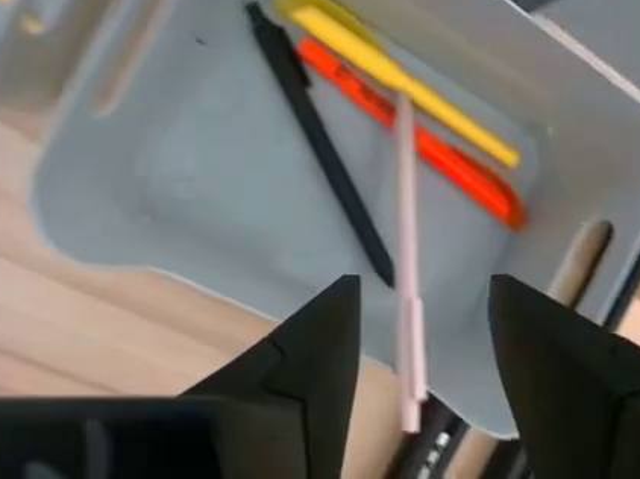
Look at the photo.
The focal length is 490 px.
Would the black pen at (322, 146) have a bigger row number than the pale pencil at (405, 237) in an image array where row 0 is the top?
1. yes
2. no
-> 2. no
Working up from the photo's lower edge, would the pale pencil at (405, 237) be met later than the black pen at (322, 146)?
1. no
2. yes
-> 1. no
